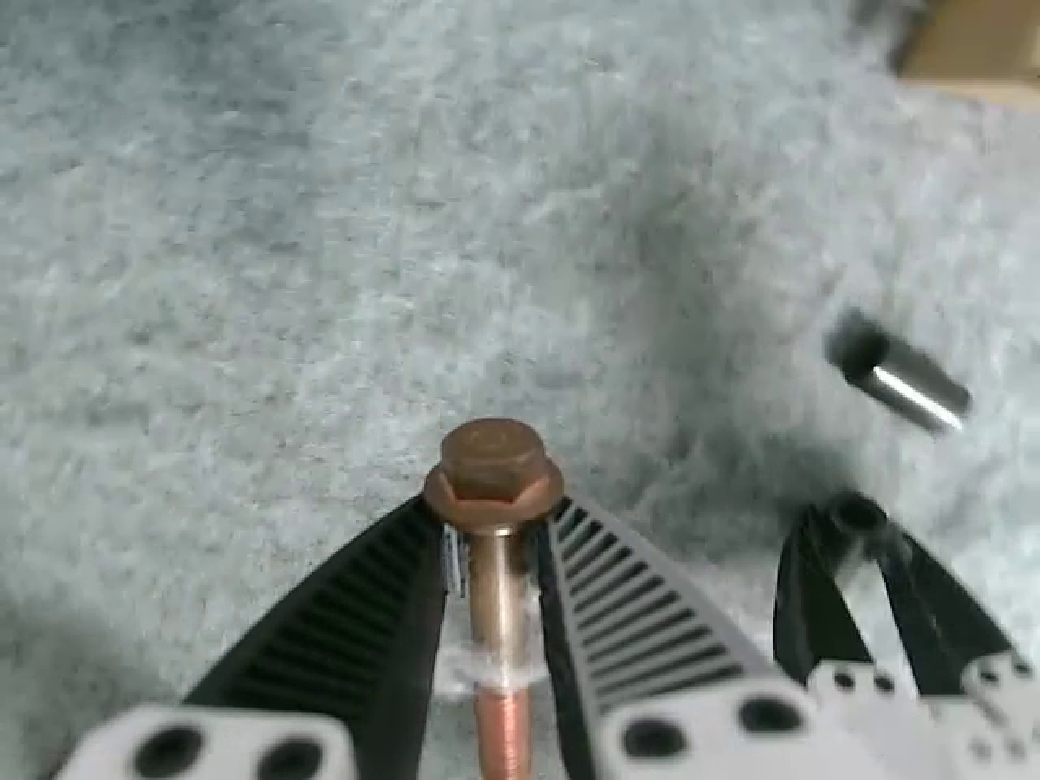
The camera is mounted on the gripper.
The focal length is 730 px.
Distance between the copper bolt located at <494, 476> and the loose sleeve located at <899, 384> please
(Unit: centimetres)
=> 15.7 centimetres
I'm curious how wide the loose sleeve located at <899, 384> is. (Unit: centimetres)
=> 1.9 centimetres
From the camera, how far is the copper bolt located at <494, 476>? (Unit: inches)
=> 4.4 inches
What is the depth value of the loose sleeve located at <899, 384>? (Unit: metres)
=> 0.217 metres
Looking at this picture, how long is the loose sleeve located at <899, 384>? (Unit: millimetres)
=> 46 millimetres
